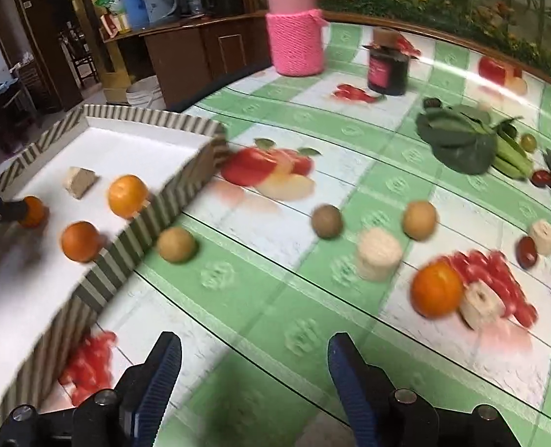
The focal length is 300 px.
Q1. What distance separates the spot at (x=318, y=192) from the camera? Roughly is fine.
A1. 232 mm

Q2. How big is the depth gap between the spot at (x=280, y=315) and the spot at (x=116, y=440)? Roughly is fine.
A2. 112 mm

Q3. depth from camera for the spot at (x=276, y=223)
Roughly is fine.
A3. 214 mm

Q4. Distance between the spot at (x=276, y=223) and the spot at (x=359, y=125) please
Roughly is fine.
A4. 164 mm

